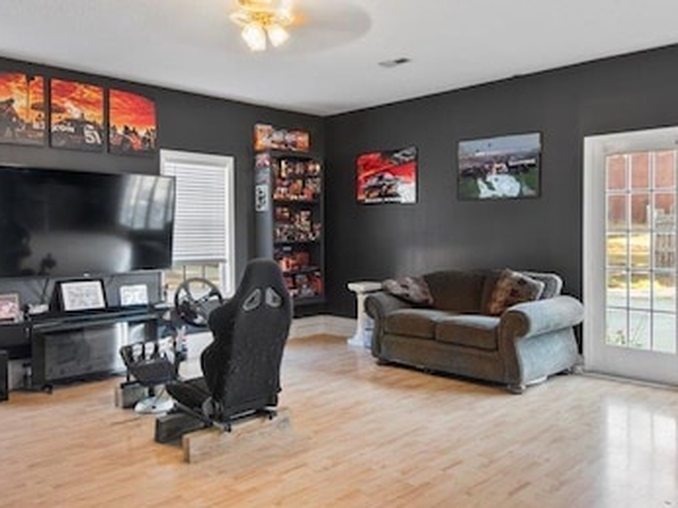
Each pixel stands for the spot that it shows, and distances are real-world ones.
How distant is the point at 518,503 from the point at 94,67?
15.8 ft

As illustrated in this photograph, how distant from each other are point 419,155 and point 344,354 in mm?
2361

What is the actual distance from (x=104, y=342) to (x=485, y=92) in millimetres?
4363

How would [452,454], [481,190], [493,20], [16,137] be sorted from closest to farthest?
1. [452,454]
2. [493,20]
3. [16,137]
4. [481,190]

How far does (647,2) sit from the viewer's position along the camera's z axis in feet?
12.8

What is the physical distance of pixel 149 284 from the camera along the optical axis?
19.5 ft

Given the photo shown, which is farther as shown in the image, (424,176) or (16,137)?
(424,176)

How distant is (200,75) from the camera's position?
5618mm

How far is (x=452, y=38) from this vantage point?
4.62 metres

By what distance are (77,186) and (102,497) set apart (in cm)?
307

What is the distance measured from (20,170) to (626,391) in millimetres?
5187

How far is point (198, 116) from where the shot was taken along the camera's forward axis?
637 cm

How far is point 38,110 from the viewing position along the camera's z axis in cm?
520

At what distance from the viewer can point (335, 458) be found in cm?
348

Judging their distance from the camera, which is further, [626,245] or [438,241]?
[438,241]

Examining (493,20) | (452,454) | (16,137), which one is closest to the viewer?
(452,454)

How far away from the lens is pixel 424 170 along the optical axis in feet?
22.1

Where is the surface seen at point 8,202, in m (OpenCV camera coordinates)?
(-2.69, -0.43, 4.87)

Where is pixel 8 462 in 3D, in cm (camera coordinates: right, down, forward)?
(-187, 117, 344)

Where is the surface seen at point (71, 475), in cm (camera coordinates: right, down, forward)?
(-143, 117, 325)

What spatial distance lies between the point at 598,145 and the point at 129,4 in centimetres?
400

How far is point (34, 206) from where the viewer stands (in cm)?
500

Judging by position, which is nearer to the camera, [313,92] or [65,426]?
[65,426]
